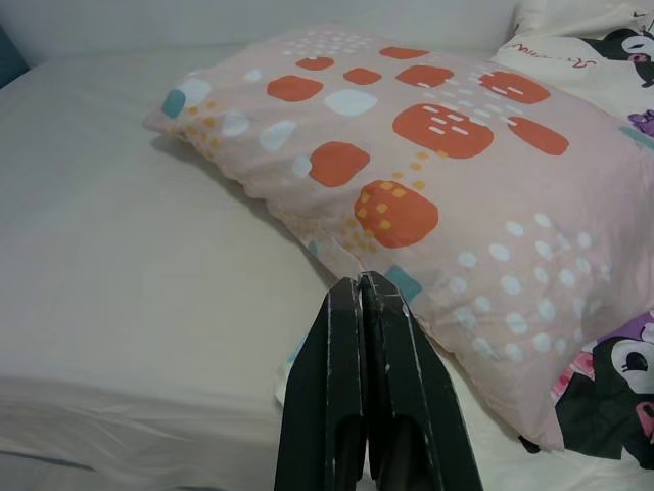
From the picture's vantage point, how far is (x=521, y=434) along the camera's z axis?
1.024ft

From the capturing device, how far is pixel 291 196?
434mm

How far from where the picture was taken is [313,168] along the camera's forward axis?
1.353 ft

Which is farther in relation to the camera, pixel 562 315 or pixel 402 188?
pixel 402 188

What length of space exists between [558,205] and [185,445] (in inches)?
17.06

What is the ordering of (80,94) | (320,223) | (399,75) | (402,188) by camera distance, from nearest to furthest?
(402,188) < (320,223) < (399,75) < (80,94)

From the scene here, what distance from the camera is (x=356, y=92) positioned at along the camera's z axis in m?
0.456

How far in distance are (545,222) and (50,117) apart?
91.7cm

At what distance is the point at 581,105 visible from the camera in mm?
441

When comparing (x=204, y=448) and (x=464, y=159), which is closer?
(x=464, y=159)

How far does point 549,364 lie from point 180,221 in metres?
0.459

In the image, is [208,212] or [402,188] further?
[208,212]

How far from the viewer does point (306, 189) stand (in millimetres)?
416

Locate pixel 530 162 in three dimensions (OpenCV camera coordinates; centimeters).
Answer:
(17.2, -7.6, 36.1)

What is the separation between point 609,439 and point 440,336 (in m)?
0.166

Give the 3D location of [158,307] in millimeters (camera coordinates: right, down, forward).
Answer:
(-199, 66, 481)

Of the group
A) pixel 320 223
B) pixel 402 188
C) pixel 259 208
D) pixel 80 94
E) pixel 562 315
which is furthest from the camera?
pixel 80 94

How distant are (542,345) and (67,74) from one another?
1098mm

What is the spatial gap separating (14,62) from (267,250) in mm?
921

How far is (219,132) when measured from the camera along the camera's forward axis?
19.67 inches

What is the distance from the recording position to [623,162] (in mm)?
383

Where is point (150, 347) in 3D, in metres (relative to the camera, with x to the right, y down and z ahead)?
(-0.196, 0.105, 0.451)

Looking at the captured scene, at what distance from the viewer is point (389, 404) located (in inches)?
2.57
